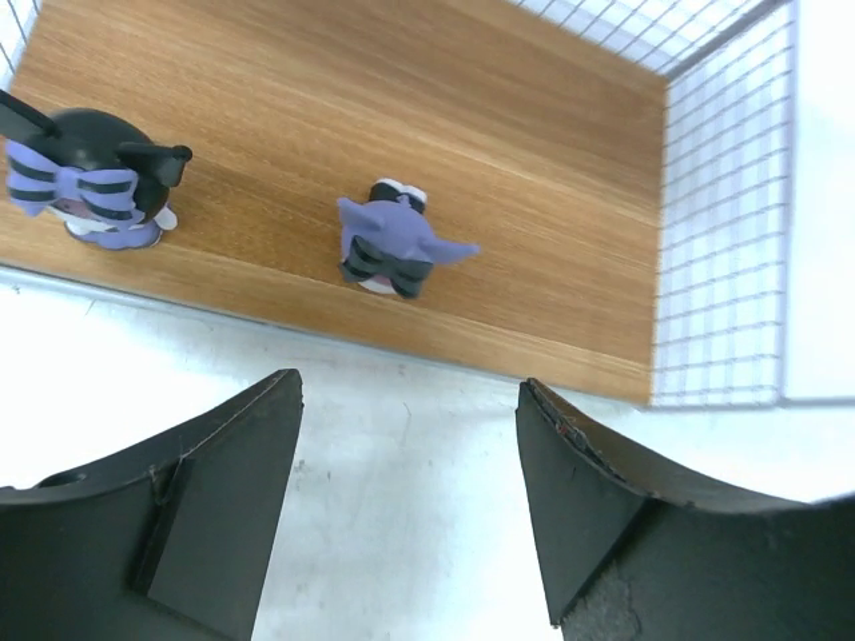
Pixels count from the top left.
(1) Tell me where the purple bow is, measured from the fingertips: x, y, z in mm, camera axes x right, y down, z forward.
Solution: -92, -53, -20
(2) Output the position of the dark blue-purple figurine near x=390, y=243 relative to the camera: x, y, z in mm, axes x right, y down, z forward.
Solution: -12, -28, 181
